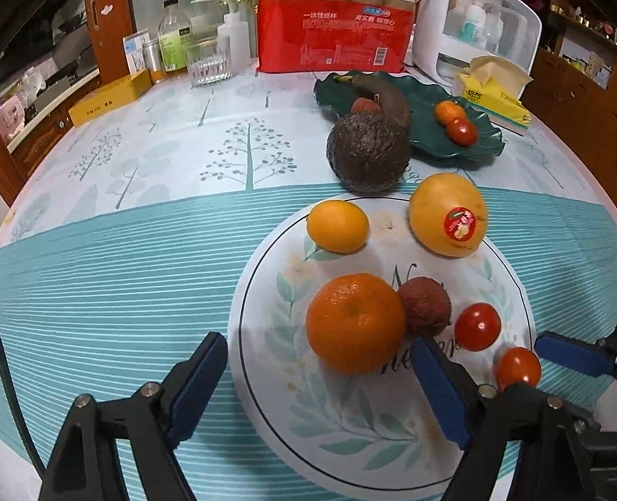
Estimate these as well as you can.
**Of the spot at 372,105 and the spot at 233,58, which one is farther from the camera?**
The spot at 233,58.

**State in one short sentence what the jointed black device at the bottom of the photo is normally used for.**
It is used for grasping and holding objects.

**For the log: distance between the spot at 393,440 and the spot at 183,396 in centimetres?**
10.0 cm.

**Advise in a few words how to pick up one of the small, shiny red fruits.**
Grip lightly to avoid squashing it.

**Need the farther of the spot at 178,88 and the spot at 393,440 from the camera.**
The spot at 178,88.

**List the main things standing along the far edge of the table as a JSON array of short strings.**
["yellow box", "bottle with a green label", "clear glass", "white pump bottle", "red package", "dark green dish", "yellow packet"]

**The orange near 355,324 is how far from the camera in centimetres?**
10.2 cm.

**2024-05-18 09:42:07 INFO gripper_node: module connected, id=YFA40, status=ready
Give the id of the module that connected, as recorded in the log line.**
YFA40

